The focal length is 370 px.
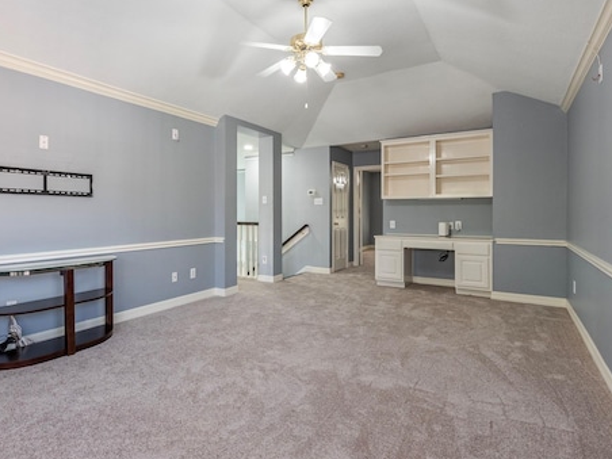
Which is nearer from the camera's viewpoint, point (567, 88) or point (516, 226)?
point (567, 88)

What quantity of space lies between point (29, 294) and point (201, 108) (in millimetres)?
2984

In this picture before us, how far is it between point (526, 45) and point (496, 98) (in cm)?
196

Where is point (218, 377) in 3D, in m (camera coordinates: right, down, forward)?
(-0.66, 1.09, 2.77)

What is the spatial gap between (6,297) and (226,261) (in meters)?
2.77

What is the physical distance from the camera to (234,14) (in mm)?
3669

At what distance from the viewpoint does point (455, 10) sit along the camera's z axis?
329cm

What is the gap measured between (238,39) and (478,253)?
4.36m

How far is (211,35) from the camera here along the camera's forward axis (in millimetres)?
3815

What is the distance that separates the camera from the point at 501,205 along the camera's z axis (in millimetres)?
5466

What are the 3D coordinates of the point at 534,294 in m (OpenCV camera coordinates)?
(2.95, 0.84, 5.35)

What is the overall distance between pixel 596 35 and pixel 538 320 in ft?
9.63

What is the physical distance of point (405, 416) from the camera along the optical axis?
93.3 inches

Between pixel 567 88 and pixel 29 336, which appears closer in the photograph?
pixel 29 336

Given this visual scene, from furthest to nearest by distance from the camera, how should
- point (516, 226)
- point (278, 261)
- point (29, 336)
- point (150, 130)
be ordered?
point (278, 261) → point (516, 226) → point (150, 130) → point (29, 336)

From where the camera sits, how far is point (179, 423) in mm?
2153

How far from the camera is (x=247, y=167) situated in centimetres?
961

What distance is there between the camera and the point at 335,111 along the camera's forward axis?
21.5 ft

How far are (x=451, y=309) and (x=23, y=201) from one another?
4896 millimetres

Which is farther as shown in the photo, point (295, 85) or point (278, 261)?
point (278, 261)

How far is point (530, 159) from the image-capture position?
5257 millimetres

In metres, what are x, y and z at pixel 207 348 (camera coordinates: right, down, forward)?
(-0.90, 1.07, 3.32)

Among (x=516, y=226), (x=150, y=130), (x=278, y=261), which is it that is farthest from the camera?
(x=278, y=261)
